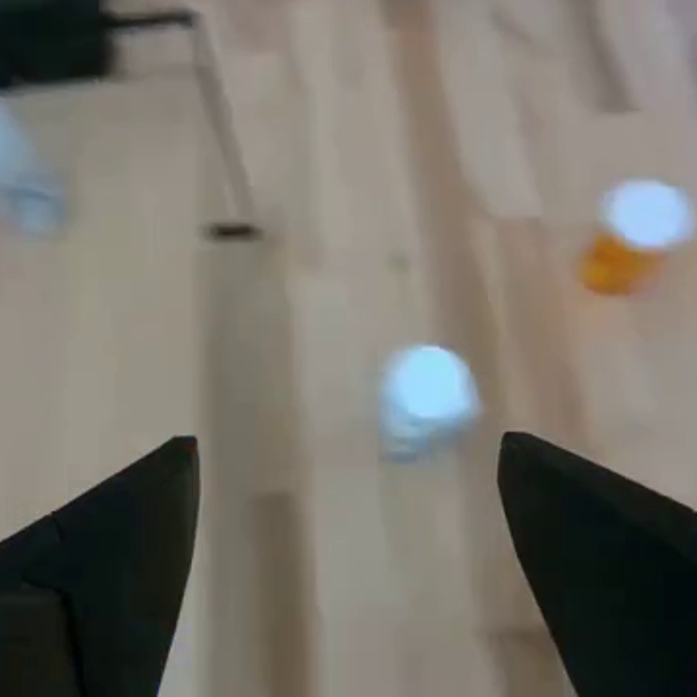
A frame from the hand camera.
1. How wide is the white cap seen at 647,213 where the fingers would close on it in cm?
4.9 centimeters
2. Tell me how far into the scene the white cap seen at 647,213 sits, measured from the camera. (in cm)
35.4 centimeters
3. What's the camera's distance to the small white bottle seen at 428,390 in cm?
31.0 centimeters
